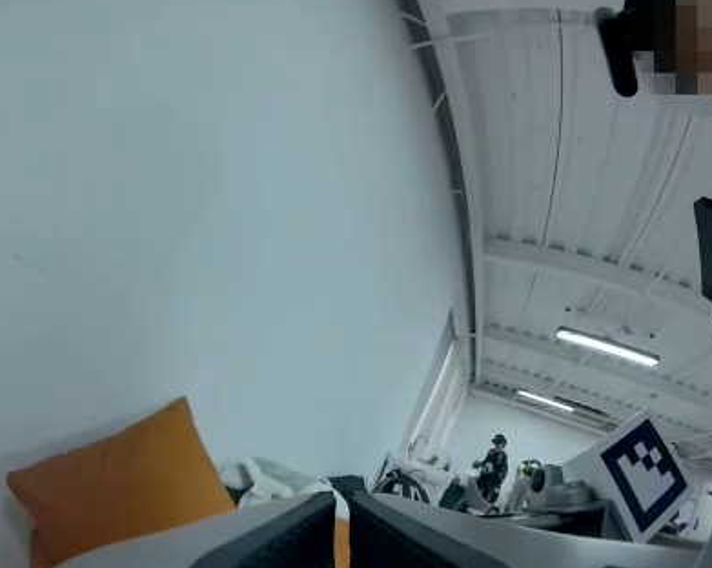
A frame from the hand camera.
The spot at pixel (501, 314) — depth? I'd say 341.8 cm.
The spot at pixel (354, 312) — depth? I'd say 111.7 cm.
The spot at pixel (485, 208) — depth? I'd say 222.2 cm.
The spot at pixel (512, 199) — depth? I'd say 201.8 cm.
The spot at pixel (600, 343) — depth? I'd say 226.3 cm.
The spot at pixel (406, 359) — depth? I'd say 174.9 cm.
